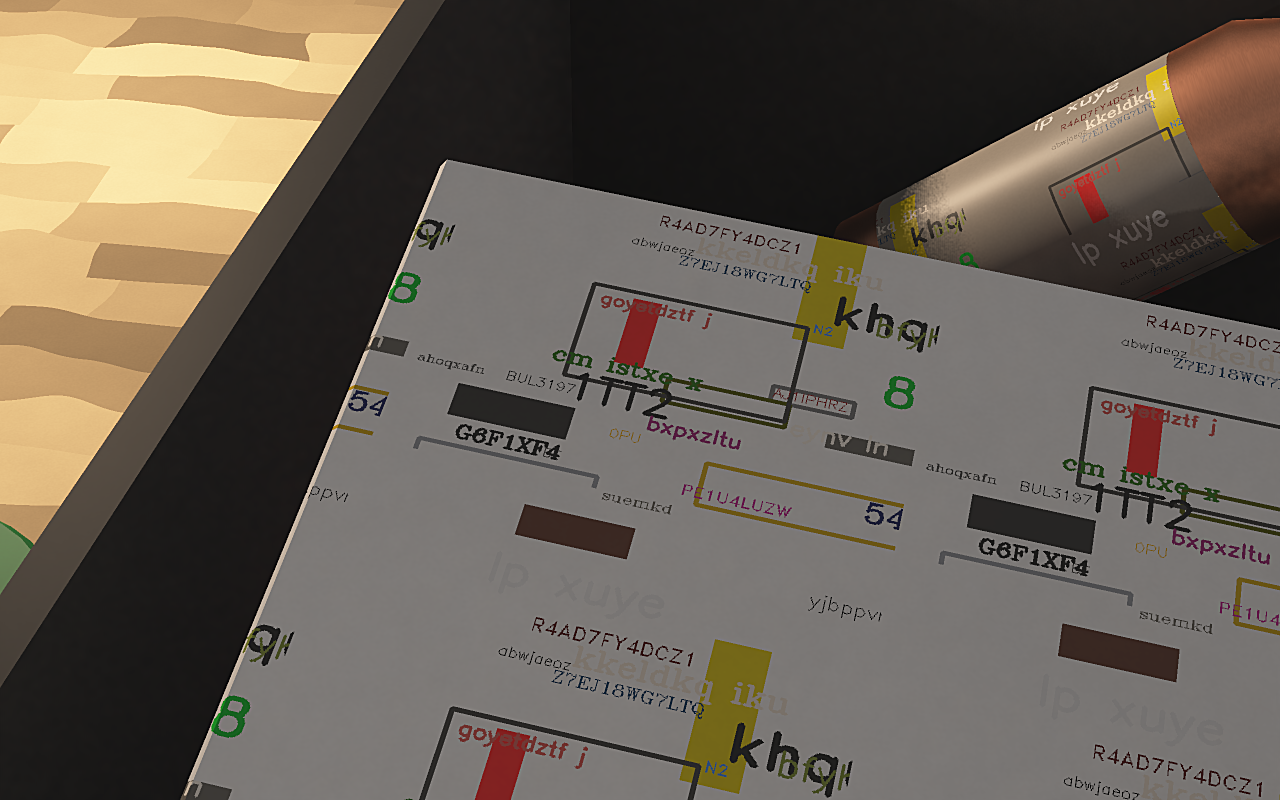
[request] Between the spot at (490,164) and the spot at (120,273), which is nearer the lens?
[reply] spot at (490,164)
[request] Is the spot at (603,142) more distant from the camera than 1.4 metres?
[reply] no
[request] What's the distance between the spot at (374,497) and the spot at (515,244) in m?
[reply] 0.048
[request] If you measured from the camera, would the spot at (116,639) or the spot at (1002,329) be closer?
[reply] spot at (1002,329)
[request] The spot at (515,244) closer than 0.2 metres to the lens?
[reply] no
